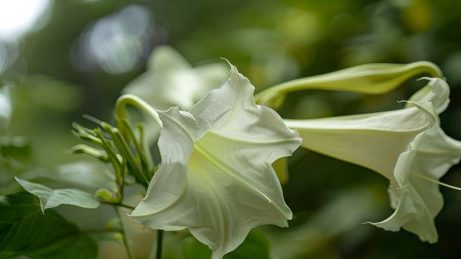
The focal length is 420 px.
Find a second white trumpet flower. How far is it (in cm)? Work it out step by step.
Location: (396, 153)
Endpoints: (285, 120), (441, 196)
Size in the image = sqrt((441 - 285)^2 + (196 - 120)^2) = 174 px
True size ≈ 13.1 cm
Distance = focal length * true size / size in the image = 420 * 13.1 / 174 = 31.6 cm
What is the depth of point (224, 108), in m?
0.261
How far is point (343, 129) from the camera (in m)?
0.322
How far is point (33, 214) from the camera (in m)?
0.291
